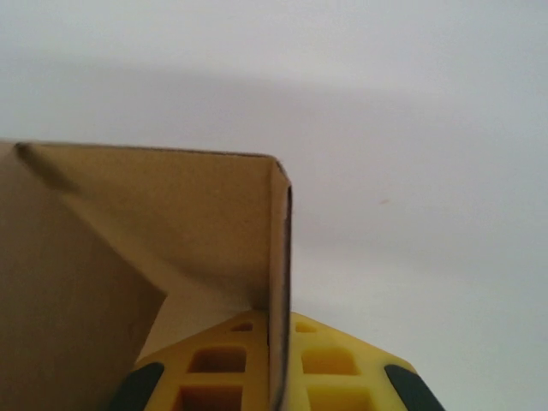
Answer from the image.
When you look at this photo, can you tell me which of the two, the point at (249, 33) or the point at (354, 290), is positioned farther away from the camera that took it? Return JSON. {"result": "point at (249, 33)"}
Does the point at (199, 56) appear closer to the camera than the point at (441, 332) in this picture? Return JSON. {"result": false}
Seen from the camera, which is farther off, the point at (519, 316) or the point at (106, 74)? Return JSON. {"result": "point at (106, 74)"}
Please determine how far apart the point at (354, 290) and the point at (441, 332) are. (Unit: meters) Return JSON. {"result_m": 0.068}
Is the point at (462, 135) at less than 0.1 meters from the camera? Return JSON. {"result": false}
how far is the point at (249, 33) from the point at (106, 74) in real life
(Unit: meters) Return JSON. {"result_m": 0.135}
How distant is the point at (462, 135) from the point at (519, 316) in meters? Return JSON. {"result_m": 0.152}
